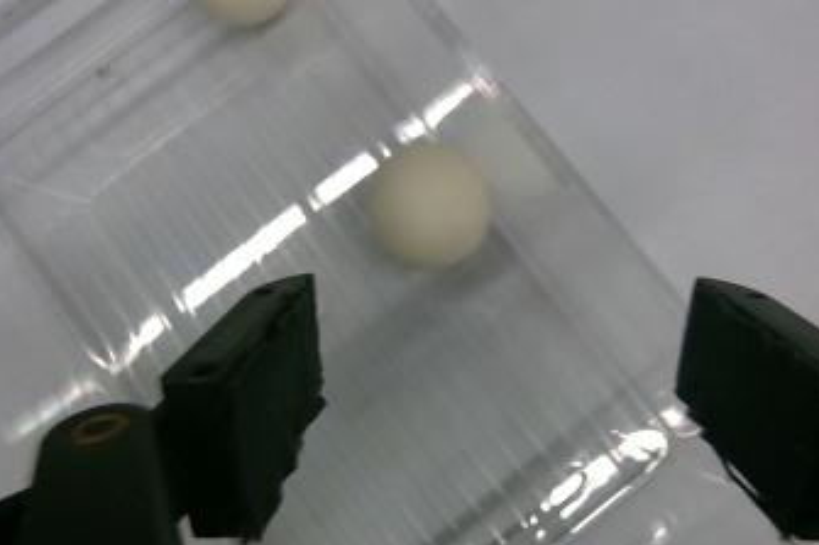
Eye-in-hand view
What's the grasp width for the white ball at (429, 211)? 41 millimeters
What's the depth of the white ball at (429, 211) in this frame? 177 millimeters
